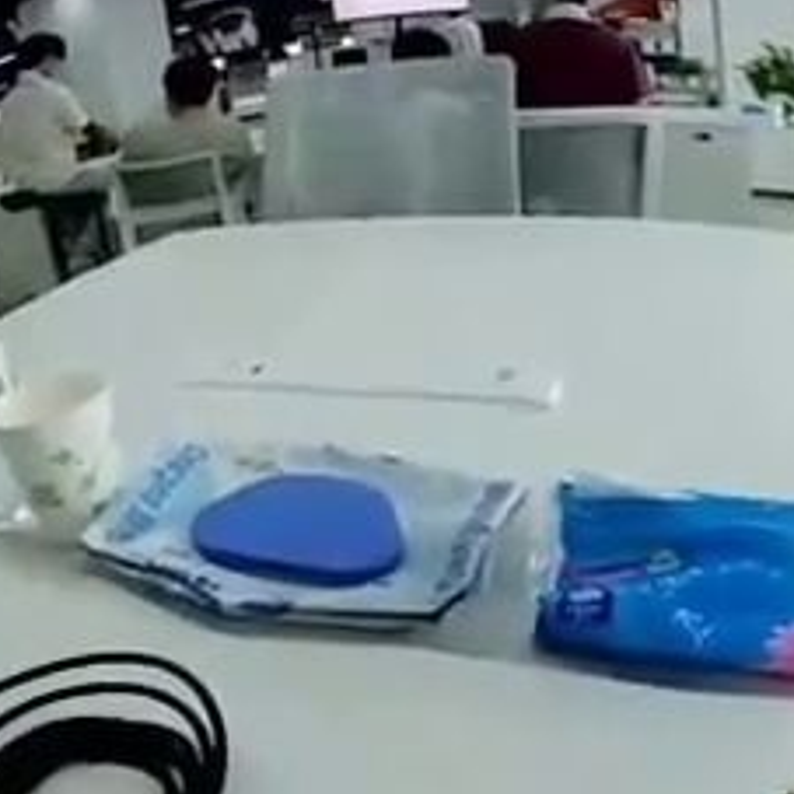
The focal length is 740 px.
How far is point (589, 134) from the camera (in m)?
1.186
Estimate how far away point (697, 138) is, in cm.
239.6
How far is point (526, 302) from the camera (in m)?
0.671
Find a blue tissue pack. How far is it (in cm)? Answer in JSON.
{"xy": [725, 585], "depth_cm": 25.9}
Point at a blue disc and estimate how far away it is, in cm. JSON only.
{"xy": [330, 533], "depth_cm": 36.5}
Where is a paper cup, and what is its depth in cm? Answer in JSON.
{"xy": [50, 428], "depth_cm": 37.3}
